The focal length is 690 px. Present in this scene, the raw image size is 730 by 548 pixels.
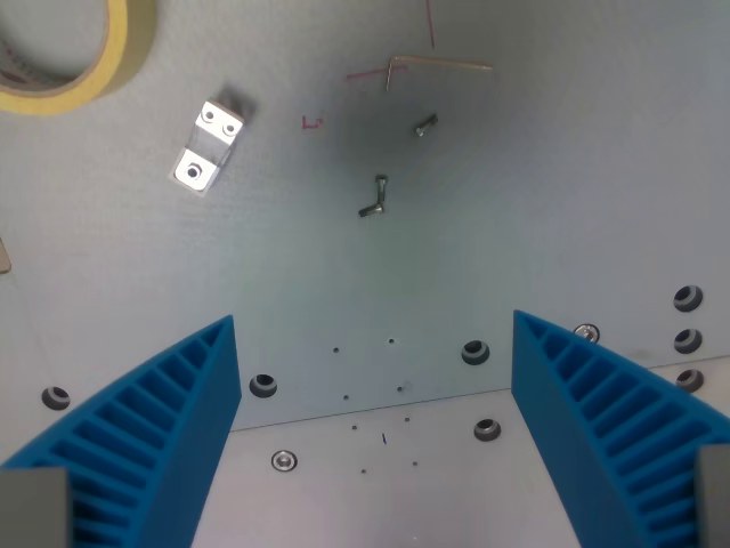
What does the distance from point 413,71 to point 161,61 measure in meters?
0.10

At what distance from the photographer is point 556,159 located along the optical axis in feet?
1.01

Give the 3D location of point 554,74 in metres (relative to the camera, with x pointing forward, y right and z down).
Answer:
(0.292, 0.078, -0.087)

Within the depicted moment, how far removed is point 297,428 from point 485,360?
105mm

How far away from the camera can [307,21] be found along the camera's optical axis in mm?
281

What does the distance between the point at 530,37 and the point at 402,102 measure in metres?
0.06

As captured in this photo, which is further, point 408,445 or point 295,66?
point 408,445

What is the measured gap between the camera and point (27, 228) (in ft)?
1.03

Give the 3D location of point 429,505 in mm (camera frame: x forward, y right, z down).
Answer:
(387, 34, 125)

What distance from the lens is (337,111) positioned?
11.68 inches

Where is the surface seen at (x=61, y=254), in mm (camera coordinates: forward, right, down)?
(321, -142, -13)

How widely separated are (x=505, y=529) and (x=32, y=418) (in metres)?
0.26

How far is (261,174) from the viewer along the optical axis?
30.8 centimetres

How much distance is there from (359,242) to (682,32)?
0.16 metres

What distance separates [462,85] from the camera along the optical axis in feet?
0.96

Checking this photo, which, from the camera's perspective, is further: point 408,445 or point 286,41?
point 408,445

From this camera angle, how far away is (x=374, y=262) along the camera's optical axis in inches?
12.87

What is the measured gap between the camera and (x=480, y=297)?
336mm

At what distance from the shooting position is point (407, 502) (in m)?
0.39

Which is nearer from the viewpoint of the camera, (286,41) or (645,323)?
(286,41)

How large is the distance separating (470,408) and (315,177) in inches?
5.78
